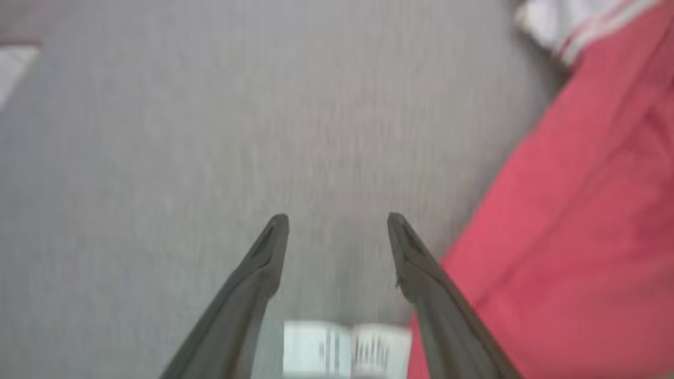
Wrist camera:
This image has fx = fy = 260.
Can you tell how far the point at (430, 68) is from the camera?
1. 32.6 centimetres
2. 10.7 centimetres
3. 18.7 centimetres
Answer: 3.
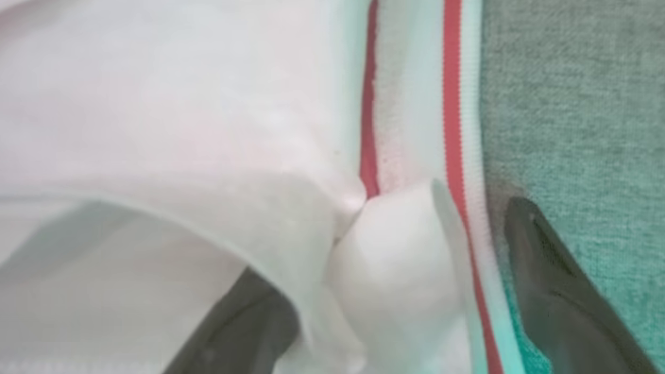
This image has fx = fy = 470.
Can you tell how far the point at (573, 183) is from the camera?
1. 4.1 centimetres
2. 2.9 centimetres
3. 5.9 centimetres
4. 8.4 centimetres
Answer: 4.
